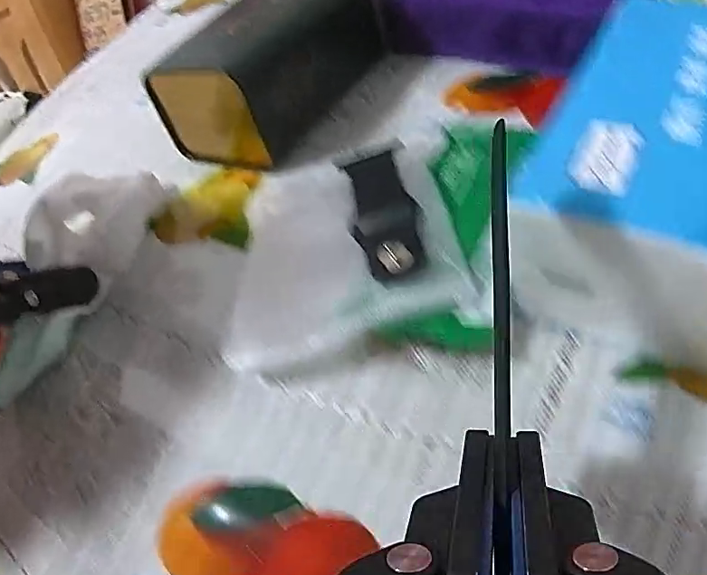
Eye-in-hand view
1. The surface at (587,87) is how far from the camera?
6.6 inches
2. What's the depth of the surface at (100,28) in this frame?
33.8 inches
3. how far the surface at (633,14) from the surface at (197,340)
8.9 inches
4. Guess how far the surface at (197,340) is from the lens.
8.7 inches
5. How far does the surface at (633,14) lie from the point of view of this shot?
7.6 inches
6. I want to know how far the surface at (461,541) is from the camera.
3.1 inches
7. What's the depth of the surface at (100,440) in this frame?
8.1 inches
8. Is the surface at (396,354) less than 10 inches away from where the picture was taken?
Yep
